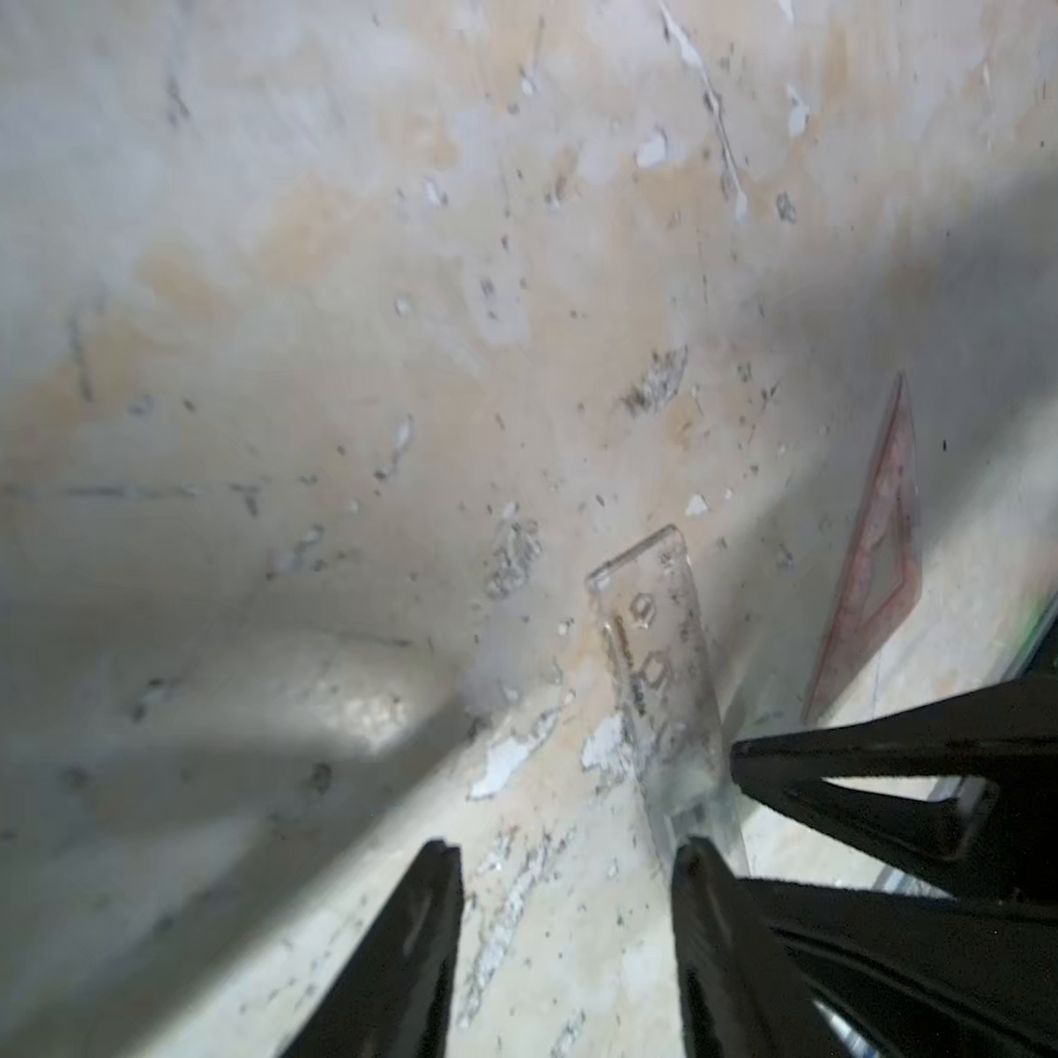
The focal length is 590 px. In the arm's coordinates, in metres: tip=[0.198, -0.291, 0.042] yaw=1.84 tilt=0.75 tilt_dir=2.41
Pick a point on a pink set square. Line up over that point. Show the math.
Pink set square: pixel (876, 540)
Going straight down, the gripper lands at: (575, 866)
Error right in the image ~ 0.167 m
Error up in the image ~ 0.036 m
Image right, in the arm's axes = (cos(yaw), sin(yaw)) = (cos(1.84), sin(1.84)) = (-0.266, 0.964)
Image up, in the arm's axes = (-sin(yaw), cos(yaw)) = (-0.964, -0.266)
Move = error right * image right + error up * image up = 0.167 * (-0.266, 0.964) + 0.036 * (-0.964, -0.266) = (-0.079, 0.151) m
Goal = tip + move = (0.198, -0.291) + (-0.079, 0.151) = (0.119, -0.140) m
Length of the move = sqrt((-0.079)**2 + 0.151**2) = 0.170 m
Lined up before moving (within 0.02 m)? 0.170 >= 0.02, so no
